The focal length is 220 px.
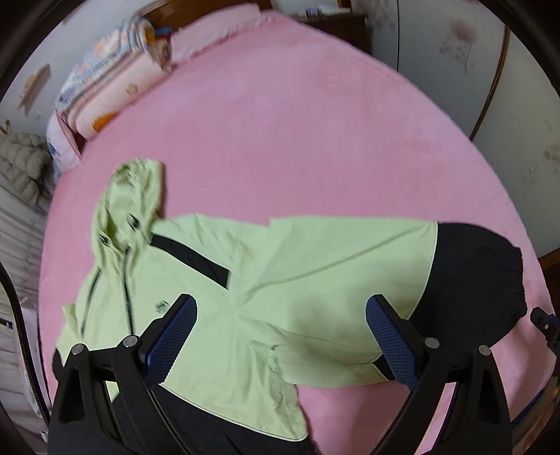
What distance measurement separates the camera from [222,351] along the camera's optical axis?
0.244m

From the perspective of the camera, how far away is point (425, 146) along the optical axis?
0.278 meters

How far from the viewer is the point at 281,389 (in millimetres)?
213

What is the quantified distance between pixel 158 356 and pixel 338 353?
0.631 feet

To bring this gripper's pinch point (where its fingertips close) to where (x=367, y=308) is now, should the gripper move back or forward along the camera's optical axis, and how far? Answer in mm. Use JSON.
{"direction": "back", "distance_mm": 25}

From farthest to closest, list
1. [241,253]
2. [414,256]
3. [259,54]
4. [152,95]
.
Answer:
[152,95]
[259,54]
[241,253]
[414,256]

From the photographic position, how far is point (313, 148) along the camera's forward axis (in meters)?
0.334

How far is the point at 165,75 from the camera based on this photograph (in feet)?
2.355

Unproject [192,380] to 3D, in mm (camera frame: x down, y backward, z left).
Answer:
(203, -241, 123)

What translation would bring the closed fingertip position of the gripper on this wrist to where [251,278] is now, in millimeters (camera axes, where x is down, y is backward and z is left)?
(16, -135, 34)

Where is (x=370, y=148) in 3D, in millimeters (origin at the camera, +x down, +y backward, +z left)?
(-143, -304, -147)

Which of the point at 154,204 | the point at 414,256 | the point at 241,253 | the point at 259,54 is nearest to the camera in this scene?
the point at 414,256

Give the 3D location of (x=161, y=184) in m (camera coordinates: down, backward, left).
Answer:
(-0.116, -0.412, 0.255)

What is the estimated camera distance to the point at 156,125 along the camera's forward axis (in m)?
0.549

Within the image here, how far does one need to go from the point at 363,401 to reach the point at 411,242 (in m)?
0.200

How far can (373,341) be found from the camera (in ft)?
0.657

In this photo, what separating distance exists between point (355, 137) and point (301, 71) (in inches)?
11.99

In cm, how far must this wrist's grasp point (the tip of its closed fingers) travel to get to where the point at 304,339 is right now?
11.5

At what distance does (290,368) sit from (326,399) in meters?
0.065

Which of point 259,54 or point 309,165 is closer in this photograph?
point 309,165

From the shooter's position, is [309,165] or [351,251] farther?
[309,165]

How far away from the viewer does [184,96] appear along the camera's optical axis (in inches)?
22.56

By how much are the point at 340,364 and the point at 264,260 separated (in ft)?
0.507

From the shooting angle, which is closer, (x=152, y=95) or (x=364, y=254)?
(x=364, y=254)

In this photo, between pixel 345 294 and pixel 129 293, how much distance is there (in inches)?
14.90

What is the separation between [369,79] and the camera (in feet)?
1.225

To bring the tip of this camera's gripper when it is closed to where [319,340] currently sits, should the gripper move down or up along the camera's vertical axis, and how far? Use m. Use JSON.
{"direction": "down", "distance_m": 0.076}
